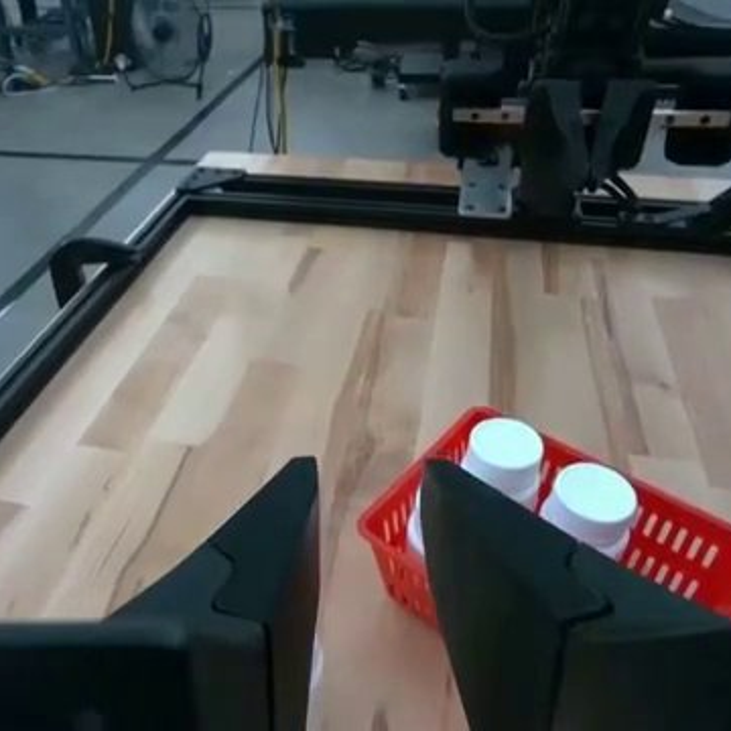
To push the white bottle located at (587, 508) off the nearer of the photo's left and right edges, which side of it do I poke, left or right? left
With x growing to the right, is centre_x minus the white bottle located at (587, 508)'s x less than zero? yes
